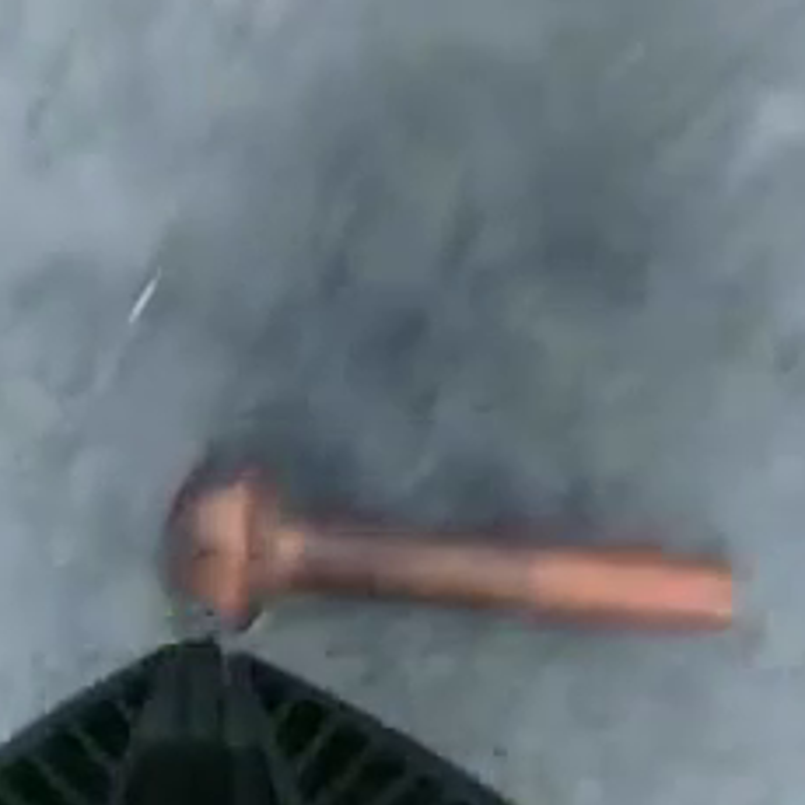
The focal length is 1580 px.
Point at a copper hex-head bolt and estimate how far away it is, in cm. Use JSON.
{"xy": [236, 551], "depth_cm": 18.2}
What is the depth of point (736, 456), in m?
0.213
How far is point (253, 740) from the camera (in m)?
0.113
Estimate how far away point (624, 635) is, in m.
0.210
